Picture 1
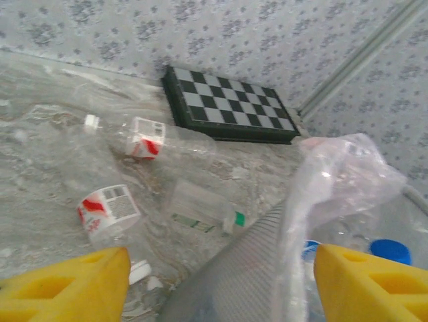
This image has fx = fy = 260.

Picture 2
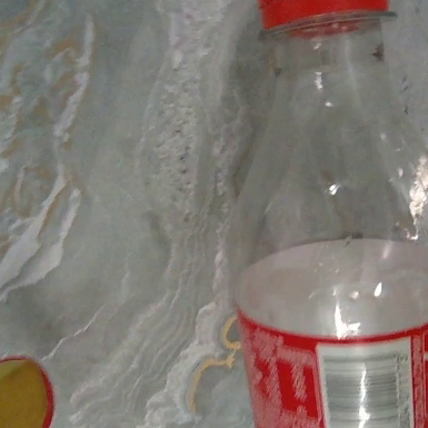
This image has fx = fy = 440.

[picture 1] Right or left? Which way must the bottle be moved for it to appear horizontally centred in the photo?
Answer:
Right
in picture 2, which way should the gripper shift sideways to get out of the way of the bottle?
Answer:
Left
